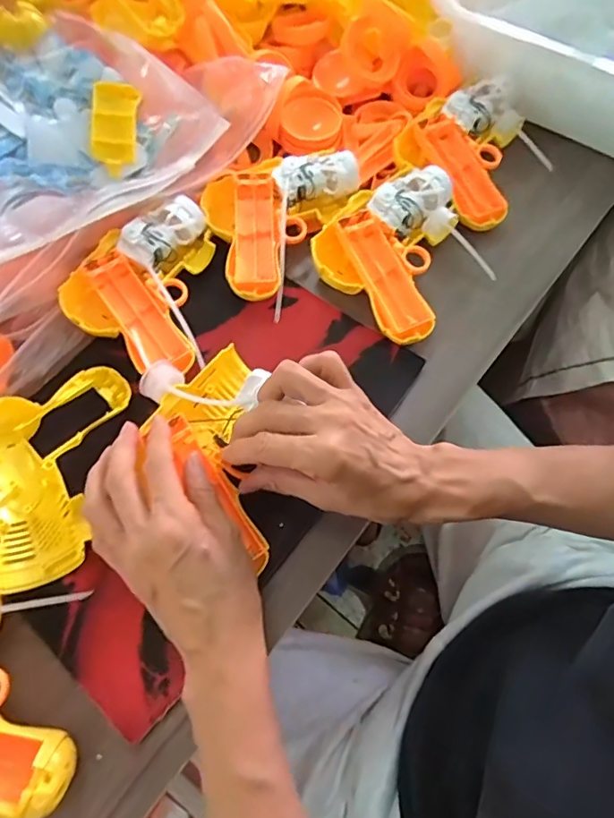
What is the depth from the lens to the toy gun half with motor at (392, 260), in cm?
42.2
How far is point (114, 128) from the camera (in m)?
0.394
